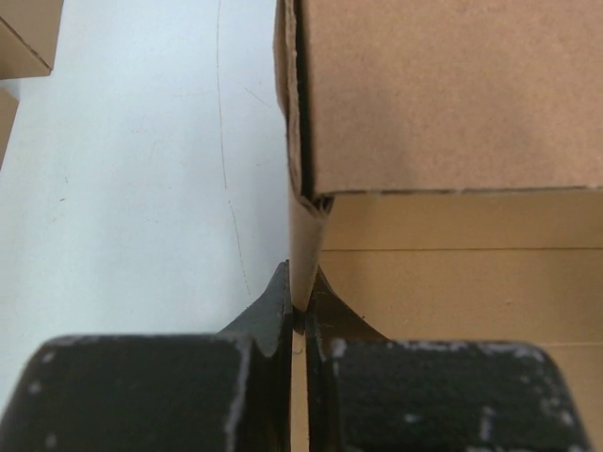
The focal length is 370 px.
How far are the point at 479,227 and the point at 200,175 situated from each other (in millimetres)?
179

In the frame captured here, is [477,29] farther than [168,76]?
No

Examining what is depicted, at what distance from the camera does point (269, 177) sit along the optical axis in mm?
254

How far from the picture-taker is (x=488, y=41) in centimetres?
6.9

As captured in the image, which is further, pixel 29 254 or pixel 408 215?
pixel 29 254

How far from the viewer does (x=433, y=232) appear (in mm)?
207

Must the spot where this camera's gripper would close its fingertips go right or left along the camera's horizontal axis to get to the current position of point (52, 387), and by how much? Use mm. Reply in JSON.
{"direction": "left", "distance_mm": 20}

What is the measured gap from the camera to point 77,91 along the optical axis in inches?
10.64

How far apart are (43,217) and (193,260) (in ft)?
0.351

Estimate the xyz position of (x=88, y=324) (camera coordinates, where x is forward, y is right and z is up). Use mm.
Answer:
(226, -134, -59)

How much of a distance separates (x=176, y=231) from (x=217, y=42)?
5.97 inches

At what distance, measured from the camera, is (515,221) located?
0.194m

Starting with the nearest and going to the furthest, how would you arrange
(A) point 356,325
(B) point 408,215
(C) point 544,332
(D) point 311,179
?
1. (D) point 311,179
2. (A) point 356,325
3. (B) point 408,215
4. (C) point 544,332

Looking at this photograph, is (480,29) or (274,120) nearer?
(480,29)

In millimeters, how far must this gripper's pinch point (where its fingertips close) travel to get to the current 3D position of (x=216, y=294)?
102

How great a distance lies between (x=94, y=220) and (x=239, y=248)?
10.0cm

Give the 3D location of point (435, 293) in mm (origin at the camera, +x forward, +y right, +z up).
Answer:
(228, 81, -40)

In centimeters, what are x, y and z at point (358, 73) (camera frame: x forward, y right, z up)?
(6.5, 1.0, 2.8)

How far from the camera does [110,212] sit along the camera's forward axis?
246mm

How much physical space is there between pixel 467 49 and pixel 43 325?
0.266 metres

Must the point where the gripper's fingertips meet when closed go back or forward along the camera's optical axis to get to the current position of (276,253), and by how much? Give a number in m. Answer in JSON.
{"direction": "forward", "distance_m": 0.090}

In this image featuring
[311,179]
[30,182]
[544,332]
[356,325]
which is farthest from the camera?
[30,182]

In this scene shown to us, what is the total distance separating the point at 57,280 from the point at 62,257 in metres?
0.015

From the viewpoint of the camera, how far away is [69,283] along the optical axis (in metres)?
0.233

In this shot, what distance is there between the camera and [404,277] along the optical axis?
229 mm

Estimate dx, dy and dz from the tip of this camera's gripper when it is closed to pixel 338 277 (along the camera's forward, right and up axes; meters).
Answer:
(0.080, 0.023, -0.012)

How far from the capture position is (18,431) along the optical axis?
0.098 ft
